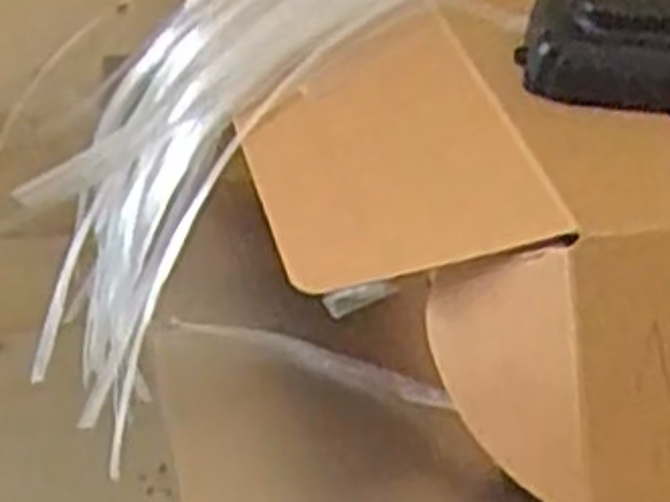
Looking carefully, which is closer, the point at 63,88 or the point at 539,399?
the point at 539,399

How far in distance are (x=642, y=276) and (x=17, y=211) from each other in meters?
0.355

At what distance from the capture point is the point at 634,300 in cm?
35.9

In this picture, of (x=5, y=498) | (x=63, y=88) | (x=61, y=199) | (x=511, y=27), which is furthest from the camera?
(x=5, y=498)

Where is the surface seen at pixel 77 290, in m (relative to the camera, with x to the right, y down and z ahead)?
(-0.104, 0.016, 0.513)

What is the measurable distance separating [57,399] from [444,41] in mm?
390

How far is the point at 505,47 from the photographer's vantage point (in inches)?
16.76

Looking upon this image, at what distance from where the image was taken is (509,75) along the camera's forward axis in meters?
0.416

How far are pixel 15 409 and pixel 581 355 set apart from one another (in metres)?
0.445

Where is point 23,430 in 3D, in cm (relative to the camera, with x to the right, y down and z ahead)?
(-18.1, 10.4, 73.8)

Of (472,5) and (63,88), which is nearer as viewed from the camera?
(472,5)

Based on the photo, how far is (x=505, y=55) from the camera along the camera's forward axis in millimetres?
423

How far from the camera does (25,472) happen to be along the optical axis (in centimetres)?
75.9

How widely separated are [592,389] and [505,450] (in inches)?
1.21

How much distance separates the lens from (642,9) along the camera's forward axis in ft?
1.286

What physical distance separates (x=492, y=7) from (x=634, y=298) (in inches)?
5.21

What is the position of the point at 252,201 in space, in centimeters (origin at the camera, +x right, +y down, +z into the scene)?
(-3.0, -1.8, 45.3)

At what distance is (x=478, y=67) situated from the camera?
0.424 m

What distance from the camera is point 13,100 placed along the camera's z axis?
565 millimetres

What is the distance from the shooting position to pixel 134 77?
505mm

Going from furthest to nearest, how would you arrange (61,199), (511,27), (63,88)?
(61,199) > (63,88) > (511,27)

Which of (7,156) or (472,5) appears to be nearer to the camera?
(472,5)

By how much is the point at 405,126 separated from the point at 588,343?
108 mm
